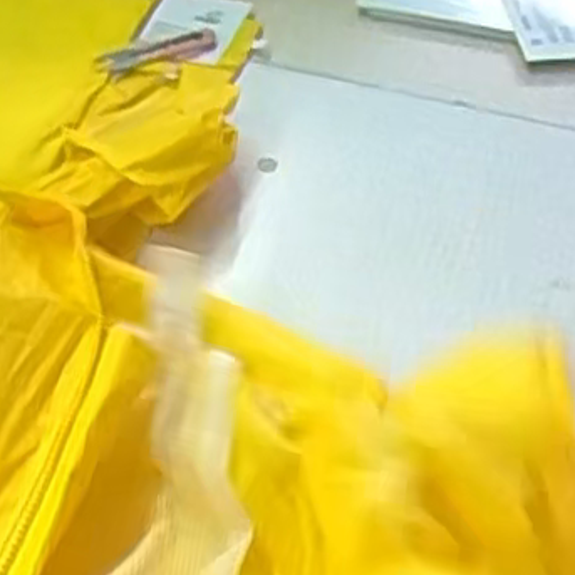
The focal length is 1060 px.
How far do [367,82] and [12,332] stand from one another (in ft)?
1.376

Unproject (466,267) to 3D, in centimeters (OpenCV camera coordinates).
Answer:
(11.7, -1.4, 70.7)

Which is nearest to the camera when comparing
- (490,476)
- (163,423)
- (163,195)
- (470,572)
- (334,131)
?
(470,572)

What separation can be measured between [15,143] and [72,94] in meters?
0.062

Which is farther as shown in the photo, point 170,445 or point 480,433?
point 170,445

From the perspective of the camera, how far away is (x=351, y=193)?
75.8 centimetres

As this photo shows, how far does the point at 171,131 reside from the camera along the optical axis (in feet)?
2.275

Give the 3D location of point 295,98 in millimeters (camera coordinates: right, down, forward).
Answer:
(7, -149, 832)

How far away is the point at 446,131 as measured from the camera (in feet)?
2.669

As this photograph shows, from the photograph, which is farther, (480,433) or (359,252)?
(359,252)

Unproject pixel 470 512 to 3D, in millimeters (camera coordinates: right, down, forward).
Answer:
(81, 100, 490)

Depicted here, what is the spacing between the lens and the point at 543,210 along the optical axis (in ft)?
2.540

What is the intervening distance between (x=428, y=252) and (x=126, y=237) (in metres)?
0.200

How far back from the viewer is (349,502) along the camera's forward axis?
472 millimetres

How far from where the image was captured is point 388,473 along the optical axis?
0.482 m

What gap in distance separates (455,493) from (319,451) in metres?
0.068

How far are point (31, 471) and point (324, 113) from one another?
408 mm

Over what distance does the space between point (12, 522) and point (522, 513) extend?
0.790ft

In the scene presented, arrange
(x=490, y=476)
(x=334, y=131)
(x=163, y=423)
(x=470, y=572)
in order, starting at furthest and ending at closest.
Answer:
(x=334, y=131)
(x=163, y=423)
(x=490, y=476)
(x=470, y=572)

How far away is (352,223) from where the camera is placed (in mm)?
732

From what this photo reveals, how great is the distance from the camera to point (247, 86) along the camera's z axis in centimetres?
83.0

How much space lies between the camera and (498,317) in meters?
0.689

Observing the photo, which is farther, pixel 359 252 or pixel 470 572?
pixel 359 252
